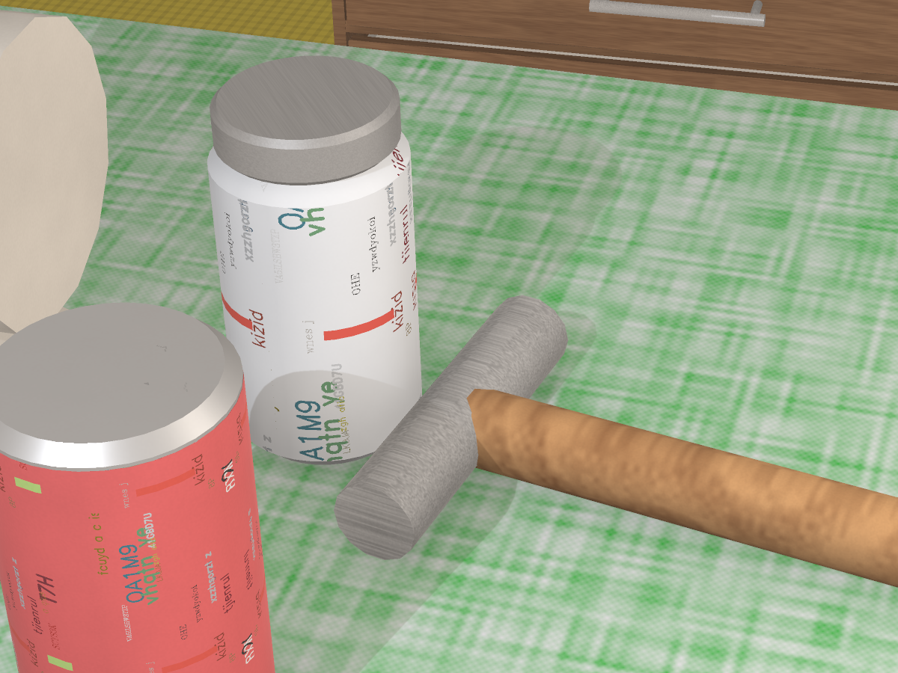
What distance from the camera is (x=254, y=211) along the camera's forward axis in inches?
24.65

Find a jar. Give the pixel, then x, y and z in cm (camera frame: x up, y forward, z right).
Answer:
[316, 254], at (2.4, 63.0, -3.9)

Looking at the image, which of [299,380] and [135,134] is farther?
[135,134]

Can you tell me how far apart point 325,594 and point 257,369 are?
7.6 cm

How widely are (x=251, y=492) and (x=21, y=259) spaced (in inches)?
4.43

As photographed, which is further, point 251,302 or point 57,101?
point 251,302

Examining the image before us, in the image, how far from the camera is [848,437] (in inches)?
26.97

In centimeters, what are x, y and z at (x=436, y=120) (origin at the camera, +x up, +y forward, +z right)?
(8.7, 86.4, -0.5)

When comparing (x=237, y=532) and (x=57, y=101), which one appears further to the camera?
(x=57, y=101)

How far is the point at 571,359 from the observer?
2.379 feet

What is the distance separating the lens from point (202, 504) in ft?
1.674

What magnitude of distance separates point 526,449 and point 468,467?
19mm

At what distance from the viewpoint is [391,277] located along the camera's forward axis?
64.8 cm

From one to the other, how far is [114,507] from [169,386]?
0.032 m

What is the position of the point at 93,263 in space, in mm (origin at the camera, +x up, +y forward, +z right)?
(26, 784, -129)

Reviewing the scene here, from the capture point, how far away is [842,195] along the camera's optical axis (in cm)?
80.7

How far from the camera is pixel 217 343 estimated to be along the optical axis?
524 mm

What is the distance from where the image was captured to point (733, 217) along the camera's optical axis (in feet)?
2.613
